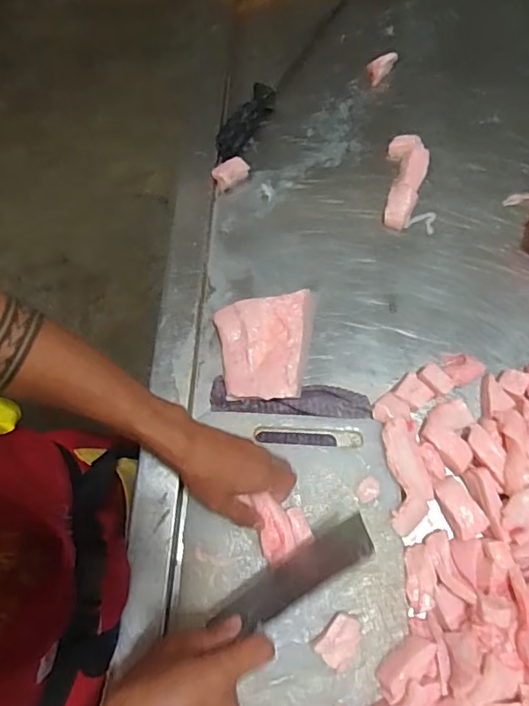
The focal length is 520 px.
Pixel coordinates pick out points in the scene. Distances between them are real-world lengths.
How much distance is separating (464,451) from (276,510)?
222 mm

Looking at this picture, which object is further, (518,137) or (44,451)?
(518,137)

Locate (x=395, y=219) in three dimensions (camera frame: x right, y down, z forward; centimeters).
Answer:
(17.6, -18.1, 70.7)

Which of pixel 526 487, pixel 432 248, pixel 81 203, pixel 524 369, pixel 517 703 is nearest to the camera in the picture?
pixel 517 703

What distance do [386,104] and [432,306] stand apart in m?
0.331

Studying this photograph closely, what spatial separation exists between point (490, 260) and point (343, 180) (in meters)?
0.231

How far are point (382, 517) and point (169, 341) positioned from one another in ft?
1.057

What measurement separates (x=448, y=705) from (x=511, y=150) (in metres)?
0.704

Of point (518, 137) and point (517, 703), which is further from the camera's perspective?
point (518, 137)

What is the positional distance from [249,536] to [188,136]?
1.453m

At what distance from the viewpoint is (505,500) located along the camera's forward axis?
0.562 m

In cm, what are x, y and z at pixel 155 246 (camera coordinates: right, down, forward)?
(-33.4, -32.7, 161.0)

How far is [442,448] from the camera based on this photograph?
0.593m

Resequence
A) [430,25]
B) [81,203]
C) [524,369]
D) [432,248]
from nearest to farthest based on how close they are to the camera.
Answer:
[524,369]
[432,248]
[430,25]
[81,203]

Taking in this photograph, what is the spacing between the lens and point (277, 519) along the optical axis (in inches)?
21.62

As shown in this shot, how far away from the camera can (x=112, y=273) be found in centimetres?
158.8

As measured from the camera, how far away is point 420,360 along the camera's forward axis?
2.140 ft

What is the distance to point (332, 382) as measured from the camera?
64.6cm

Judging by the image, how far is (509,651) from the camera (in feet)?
1.606

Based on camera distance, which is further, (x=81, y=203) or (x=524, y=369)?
(x=81, y=203)

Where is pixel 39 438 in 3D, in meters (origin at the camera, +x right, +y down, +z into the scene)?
(-0.221, 0.084, 0.514)

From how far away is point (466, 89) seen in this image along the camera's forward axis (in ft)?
2.590

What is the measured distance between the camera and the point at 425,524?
58.2 cm
